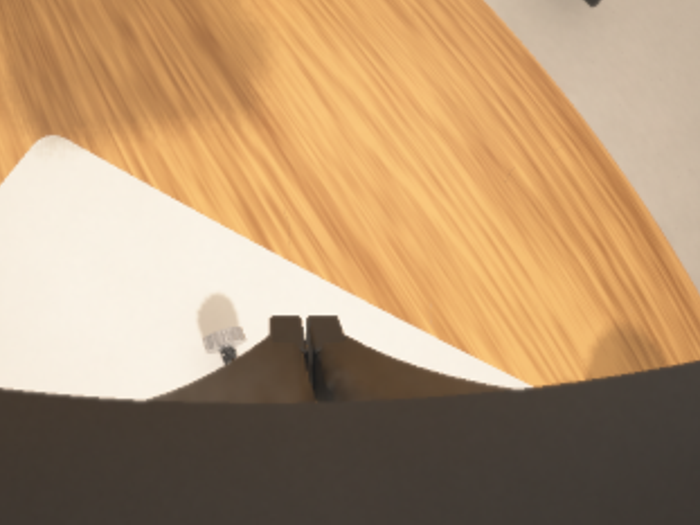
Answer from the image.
Tell me: point (x=577, y=93) or the bolt at pixel (x=226, y=343), which is nearer the camera?
[A] point (x=577, y=93)
[B] the bolt at pixel (x=226, y=343)
B
What depth does the camera see point (x=316, y=269) at?
[A] 171 millimeters
[B] 62 millimeters
[C] 286 millimeters
[D] 103 millimeters
C
Is it point (x=178, y=170) or point (x=28, y=219) that's closer to the camera?
[A] point (x=178, y=170)
[B] point (x=28, y=219)
B
In this image, is point (x=563, y=77) over 3000 millimeters away from the camera?
[A] Yes
[B] No
B
Judge whether point (x=48, y=79) lies more than 560 millimeters away from the camera.
[A] No
[B] Yes
A
